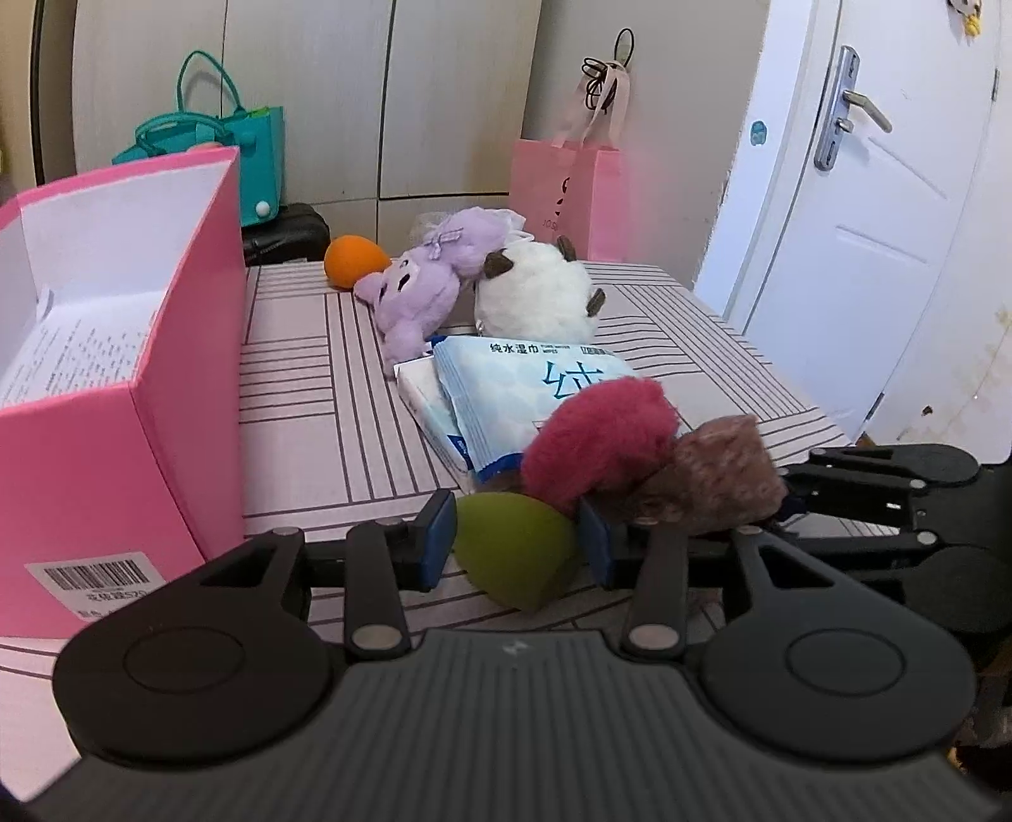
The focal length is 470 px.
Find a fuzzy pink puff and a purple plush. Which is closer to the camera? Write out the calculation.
Fuzzy pink puff: at (609, 435), depth ~ 14.6 cm
Purple plush: at (412, 295), depth ~ 26.7 cm
Comparison: 14.6 < 26.7
Closer to the camera: fuzzy pink puff
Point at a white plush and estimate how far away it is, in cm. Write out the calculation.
Position in the image: (539, 301)
Edges: (475, 286), (592, 295)
Apparent size = sqrt((592 - 475)**2 + (295 - 286)**2) = 117 px
Actual size ~ 6.9 cm
Distance = focal length * actual size / apparent size = 470 * 6.9 / 117 = 27.7 cm
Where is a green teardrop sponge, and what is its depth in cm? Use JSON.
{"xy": [514, 546], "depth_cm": 14.4}
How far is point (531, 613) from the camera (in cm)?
16.4
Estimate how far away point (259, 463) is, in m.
0.200
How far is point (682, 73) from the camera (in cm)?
57.7
